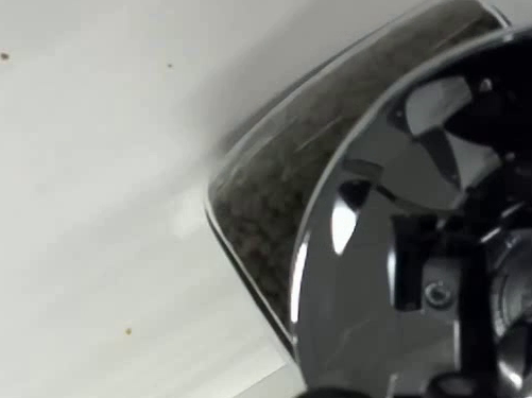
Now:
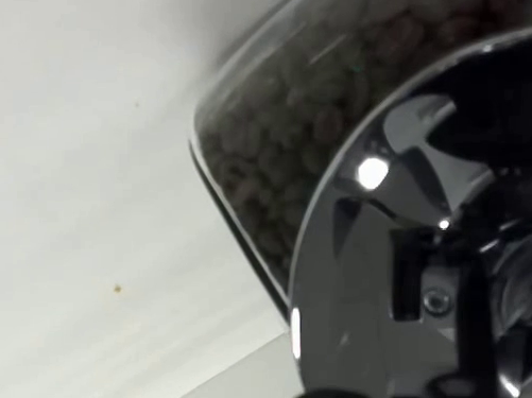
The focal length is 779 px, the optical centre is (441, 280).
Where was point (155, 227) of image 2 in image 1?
[165, 278]
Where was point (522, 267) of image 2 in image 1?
moved
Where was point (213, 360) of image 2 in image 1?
out of view
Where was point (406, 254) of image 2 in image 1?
moved
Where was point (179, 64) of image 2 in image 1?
[198, 142]
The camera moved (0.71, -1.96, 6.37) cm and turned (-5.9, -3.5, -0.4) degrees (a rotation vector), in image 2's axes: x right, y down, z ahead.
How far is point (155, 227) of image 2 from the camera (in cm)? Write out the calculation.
Match in image 1: (165, 278)
Lens distortion: small
Without the rotation = (165, 278) rotated by (5.9, 3.5, 0.4) degrees = (216, 197)
Disparity in x = 216 - 155 = 61 px
Pixels from centre = 216 - 441 = -225 px
Depth = (focal length · move right - pixels from centre · move ahead) / disparity = (779 · 0.71 - (-225) · 6.37) / 61 = (553.09 - (-1433.25)) / 61 = 1986.34 / 61 = 32.6 cm
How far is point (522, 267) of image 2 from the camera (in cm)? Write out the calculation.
Match in image 1: it moved, so can't triangulate
Depth ≈ 16.1 cm
